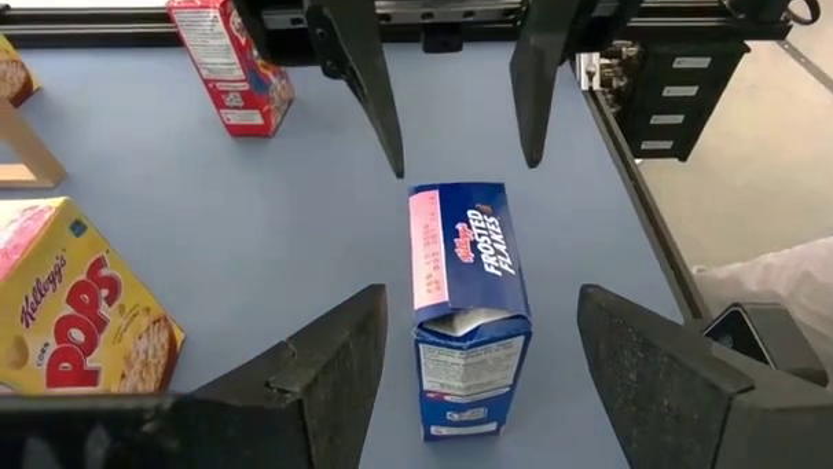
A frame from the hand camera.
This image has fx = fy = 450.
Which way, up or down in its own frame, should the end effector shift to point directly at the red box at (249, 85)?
Up.
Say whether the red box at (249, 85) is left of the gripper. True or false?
True.
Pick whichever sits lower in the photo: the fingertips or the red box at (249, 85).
The fingertips.
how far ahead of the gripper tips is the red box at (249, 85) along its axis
Roughly 0.288 m.
